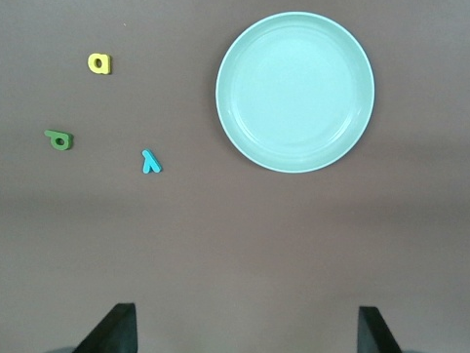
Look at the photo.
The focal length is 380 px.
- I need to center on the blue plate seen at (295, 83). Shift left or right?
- Right
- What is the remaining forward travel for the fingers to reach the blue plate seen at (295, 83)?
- 13.5 inches
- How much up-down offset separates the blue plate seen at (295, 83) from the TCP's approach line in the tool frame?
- Up by 5.6 inches
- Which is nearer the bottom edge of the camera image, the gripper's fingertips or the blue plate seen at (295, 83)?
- The gripper's fingertips
